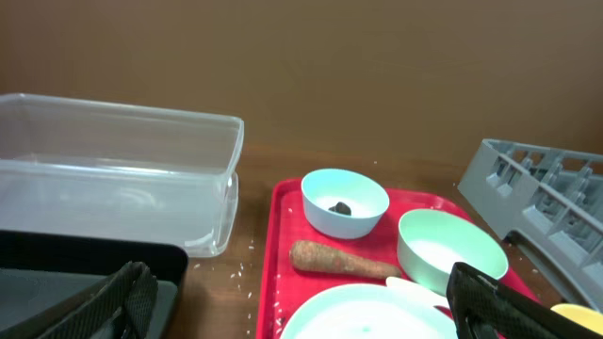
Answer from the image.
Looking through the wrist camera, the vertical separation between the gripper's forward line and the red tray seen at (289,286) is 17.5 cm down.
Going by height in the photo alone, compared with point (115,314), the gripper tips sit higher.
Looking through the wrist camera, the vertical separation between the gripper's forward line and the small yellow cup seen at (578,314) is 13.1 cm down.
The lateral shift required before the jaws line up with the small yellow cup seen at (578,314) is 21.5 cm to the right.
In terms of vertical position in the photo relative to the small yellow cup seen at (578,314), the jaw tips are further up.
